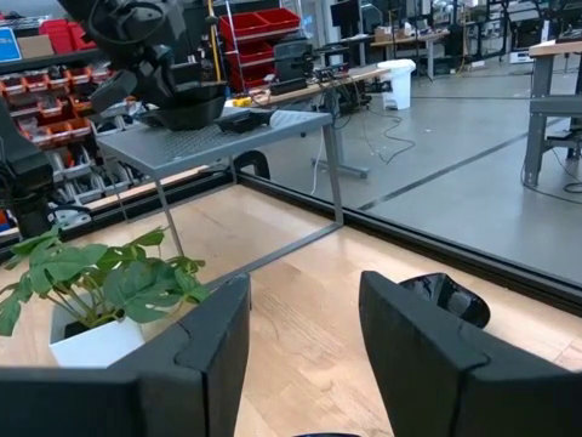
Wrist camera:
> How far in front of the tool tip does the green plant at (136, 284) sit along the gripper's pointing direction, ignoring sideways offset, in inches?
6.6 inches
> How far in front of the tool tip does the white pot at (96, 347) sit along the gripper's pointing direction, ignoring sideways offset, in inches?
6.7 inches
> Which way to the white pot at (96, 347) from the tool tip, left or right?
Left
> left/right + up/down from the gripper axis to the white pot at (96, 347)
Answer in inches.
5.9 inches left, then 6.2 inches down
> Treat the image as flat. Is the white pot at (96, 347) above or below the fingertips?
Below
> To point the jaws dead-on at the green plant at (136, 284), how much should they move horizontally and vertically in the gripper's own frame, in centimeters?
10.8 centimeters left, then 9.6 centimeters down
